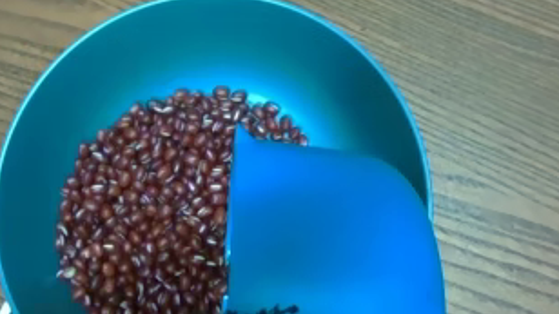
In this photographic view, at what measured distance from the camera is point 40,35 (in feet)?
1.117

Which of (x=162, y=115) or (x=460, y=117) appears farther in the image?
(x=460, y=117)

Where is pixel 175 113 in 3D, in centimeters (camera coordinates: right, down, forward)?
(-5.0, -2.1, 27.8)

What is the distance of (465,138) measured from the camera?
33.2cm

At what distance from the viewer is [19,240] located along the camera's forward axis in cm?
22.6

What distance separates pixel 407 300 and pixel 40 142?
0.592 feet

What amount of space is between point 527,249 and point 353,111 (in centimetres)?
13.5

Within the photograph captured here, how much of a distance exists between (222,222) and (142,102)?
70mm

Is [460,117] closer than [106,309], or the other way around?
[106,309]

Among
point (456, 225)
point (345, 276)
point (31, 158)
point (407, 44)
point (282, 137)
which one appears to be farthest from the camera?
point (407, 44)

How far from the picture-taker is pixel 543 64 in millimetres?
342

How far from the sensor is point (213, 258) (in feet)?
0.863

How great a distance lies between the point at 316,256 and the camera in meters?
0.111

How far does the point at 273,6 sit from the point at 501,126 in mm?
165

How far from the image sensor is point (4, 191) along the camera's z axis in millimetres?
223

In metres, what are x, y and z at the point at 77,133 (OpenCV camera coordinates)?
(-0.091, -0.011, 0.259)

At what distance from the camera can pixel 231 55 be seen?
271mm

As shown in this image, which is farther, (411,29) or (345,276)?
(411,29)

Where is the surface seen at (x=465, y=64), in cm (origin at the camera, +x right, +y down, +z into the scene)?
(10.6, -5.3, 34.1)

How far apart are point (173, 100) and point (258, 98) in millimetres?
41

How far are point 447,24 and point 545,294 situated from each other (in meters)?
0.157

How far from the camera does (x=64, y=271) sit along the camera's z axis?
24.1 centimetres

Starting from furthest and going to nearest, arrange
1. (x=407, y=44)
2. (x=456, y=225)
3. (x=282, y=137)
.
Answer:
(x=407, y=44)
(x=456, y=225)
(x=282, y=137)
